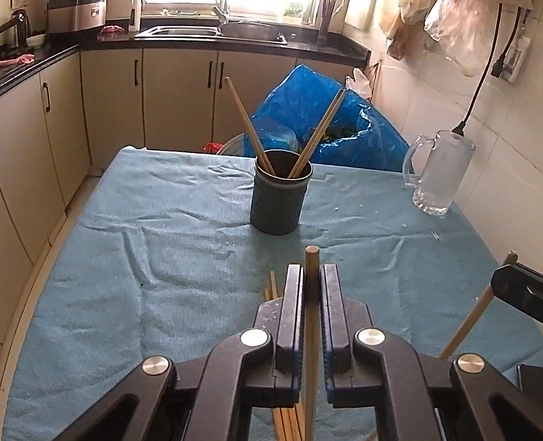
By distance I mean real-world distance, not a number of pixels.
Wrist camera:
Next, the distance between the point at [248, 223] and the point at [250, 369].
approximately 41.0 cm
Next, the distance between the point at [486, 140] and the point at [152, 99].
approximately 141.3 cm
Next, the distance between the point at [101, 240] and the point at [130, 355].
approximately 18.3 cm
